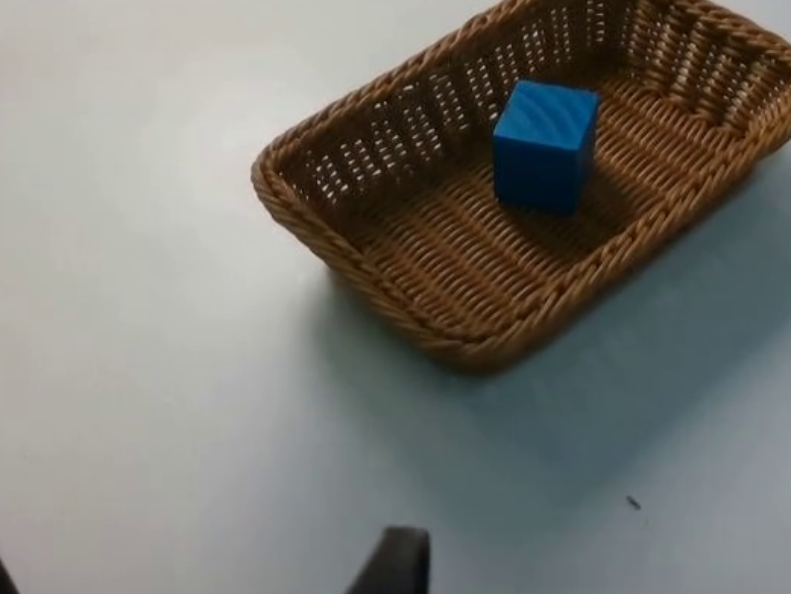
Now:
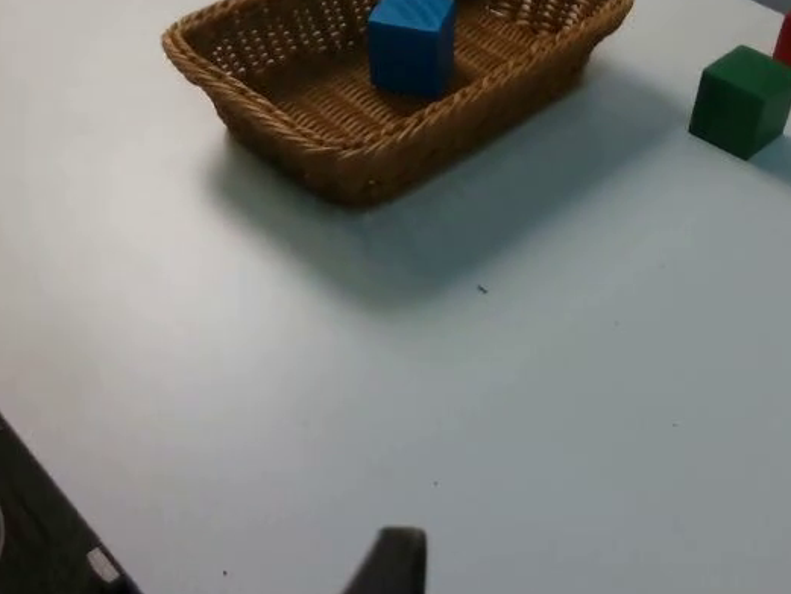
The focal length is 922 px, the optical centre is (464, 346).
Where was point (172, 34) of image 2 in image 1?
[263, 165]
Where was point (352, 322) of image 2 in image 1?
[477, 552]
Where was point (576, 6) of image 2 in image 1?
[746, 85]
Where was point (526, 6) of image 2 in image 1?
[682, 78]
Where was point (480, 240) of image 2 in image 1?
[631, 425]
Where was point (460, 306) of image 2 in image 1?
[609, 528]
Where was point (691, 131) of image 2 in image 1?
out of view
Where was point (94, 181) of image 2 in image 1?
[179, 339]
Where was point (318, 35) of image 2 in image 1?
[431, 133]
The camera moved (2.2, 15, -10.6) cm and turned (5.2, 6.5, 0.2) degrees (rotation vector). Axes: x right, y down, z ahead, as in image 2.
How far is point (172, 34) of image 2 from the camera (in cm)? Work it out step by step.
In image 1: (263, 165)
Lens distortion: small
With the camera's turn undone = (263, 165) rotated by (-5.2, -6.5, -0.2) degrees = (153, 247)
Shift in y = 247 - 34 = 213 px
Pixels from centre = 247 - 346 = -99 px
Depth = (focal length * move down - pixels from centre * move ahead) / shift = (922 * 15 - (-99) * (-10.6)) / 213 = (13830 - 1049.4) / 213 = 12780.6 / 213 = 60.0 cm
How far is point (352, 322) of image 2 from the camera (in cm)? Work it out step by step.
In image 1: (477, 552)
Lens distortion: small
With the camera's turn undone = (477, 552) rotated by (-5.2, -6.5, -0.2) degrees = (372, 643)
Shift in y = 643 - 322 = 321 px
Pixels from centre = 643 - 346 = 297 px
Depth = (focal length * move down - pixels from centre * move ahead) / shift = (922 * 15 - 297 * (-10.6)) / 321 = (13830 - (-3148.2)) / 321 = 16978.2 / 321 = 52.9 cm
